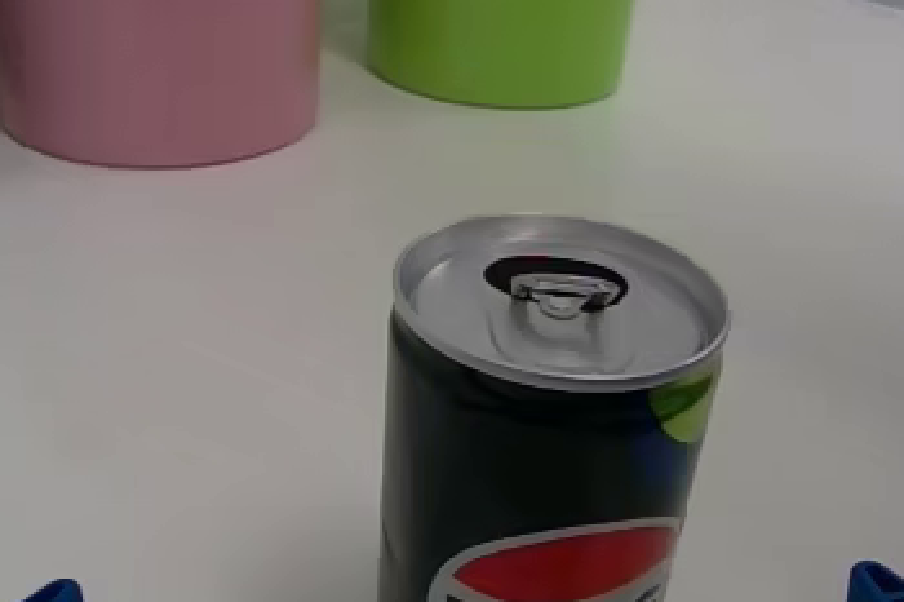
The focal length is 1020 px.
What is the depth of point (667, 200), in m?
0.455
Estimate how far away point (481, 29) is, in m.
0.525
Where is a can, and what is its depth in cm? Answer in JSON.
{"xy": [554, 518], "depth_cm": 14.9}
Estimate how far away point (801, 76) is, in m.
0.642
